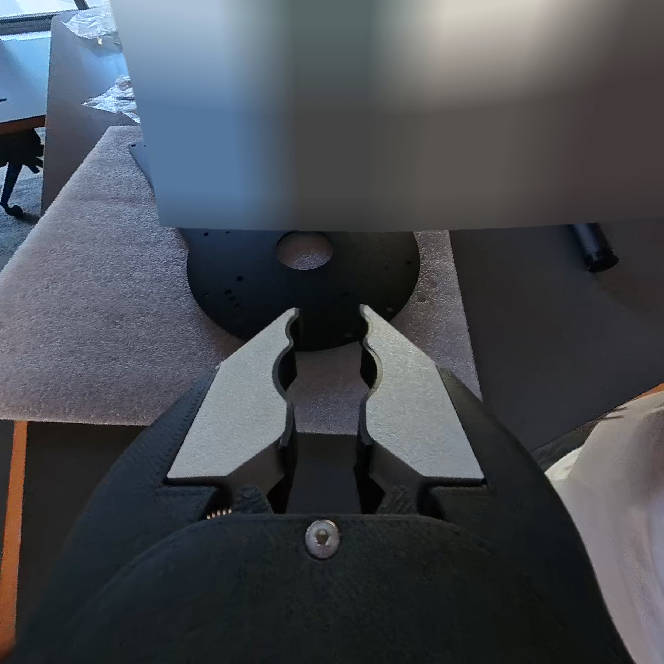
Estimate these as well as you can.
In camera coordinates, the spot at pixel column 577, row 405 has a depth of 166 mm.
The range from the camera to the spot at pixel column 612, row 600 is 141 mm.
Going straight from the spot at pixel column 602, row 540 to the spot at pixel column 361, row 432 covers 174 mm.
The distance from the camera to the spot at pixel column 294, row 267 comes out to 203 mm.
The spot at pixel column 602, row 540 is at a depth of 150 mm.
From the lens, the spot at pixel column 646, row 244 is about 230 mm away.
